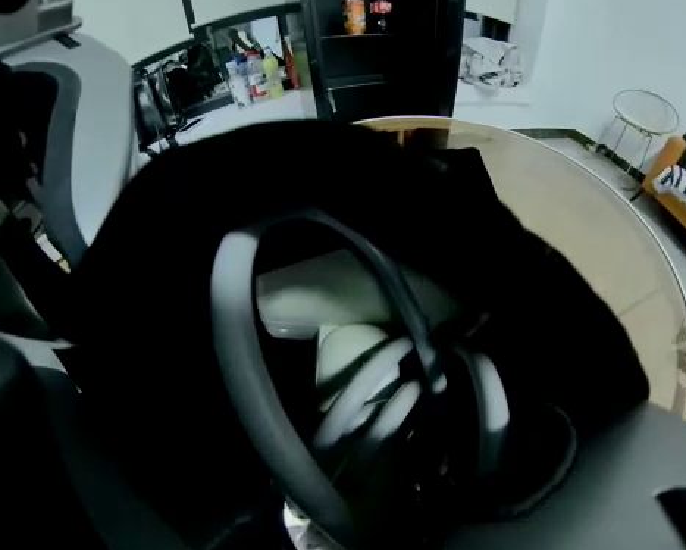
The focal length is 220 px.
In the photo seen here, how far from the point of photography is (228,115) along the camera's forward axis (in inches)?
32.01

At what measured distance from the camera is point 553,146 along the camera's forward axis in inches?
42.81

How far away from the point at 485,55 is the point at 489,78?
145 millimetres

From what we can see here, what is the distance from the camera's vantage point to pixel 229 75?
0.683m

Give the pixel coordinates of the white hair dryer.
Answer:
[332, 305]

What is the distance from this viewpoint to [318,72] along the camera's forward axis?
1.329 feet

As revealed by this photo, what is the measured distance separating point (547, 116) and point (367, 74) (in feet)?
5.165

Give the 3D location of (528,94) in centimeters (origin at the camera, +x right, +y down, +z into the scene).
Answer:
(116.3, -112.4, 83.3)

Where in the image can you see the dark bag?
(347,177)

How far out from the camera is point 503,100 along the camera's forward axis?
2.842 feet

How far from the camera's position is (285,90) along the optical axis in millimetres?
845

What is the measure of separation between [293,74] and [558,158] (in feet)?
3.691

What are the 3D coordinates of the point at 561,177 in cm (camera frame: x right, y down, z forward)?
(37.0, -15.6, 24.6)

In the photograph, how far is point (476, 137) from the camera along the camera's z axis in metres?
0.337

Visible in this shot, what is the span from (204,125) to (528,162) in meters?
1.209

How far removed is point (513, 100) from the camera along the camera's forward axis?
2.852 ft
